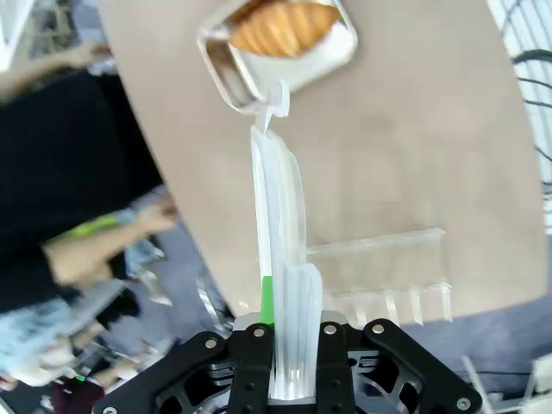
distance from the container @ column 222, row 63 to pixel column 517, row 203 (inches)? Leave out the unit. 17.1
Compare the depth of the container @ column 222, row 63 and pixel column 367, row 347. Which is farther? container @ column 222, row 63
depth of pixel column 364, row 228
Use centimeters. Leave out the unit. 43.1
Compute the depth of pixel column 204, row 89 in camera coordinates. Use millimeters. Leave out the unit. 451
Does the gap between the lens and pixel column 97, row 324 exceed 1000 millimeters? Yep.
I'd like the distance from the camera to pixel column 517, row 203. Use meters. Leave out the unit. 0.315
